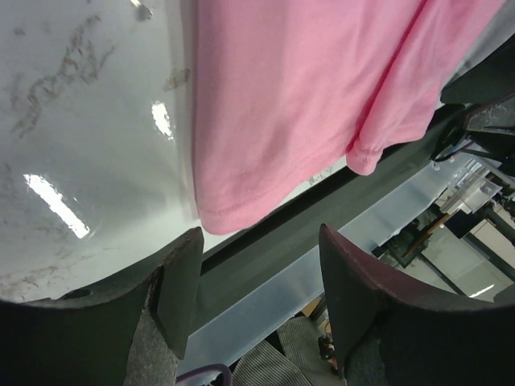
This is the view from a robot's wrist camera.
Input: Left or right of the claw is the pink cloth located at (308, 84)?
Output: Right
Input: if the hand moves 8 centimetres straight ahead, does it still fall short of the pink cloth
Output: No
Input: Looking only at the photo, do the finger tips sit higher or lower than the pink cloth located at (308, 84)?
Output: Lower
